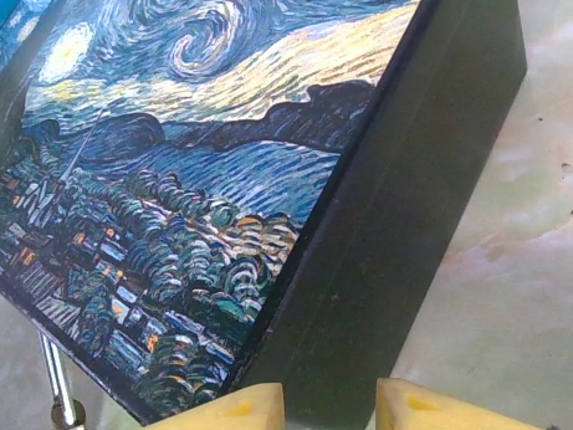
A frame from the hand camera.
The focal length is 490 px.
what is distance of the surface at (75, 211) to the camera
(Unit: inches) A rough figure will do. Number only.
6
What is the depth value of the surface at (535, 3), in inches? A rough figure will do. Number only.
8
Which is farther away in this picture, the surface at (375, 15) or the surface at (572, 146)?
surface at (572, 146)
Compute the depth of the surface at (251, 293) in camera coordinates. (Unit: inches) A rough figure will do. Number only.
4
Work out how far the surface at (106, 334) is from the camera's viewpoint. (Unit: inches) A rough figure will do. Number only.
5
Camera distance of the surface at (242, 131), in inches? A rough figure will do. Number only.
5
